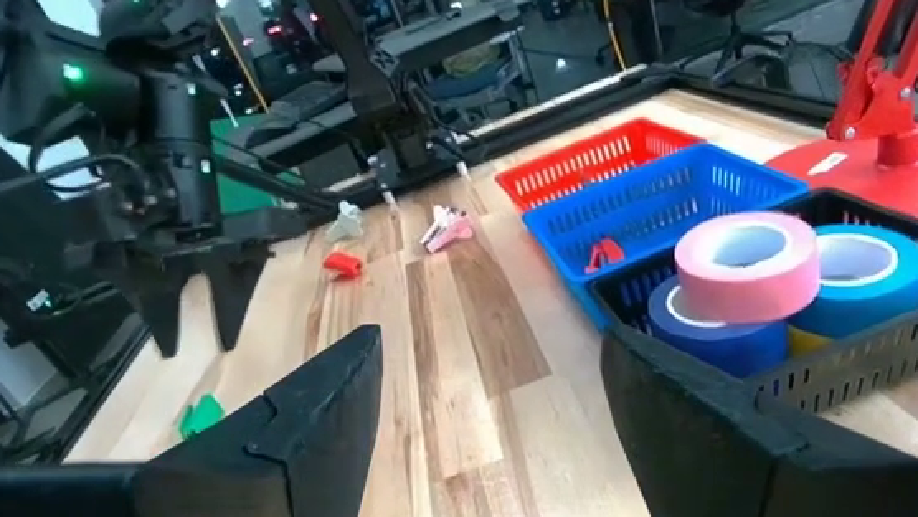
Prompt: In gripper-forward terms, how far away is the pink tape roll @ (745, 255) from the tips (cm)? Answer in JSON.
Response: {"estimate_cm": 15.2}

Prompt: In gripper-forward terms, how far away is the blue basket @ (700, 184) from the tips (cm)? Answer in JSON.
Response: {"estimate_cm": 31.1}

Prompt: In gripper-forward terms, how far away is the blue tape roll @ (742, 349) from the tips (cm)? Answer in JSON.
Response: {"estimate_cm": 11.9}

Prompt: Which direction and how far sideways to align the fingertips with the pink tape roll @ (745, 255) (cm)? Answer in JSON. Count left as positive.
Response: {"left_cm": -13.6}

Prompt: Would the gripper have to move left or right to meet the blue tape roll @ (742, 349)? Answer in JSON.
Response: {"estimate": "right"}

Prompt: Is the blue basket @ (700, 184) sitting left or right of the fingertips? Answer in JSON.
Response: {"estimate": "right"}

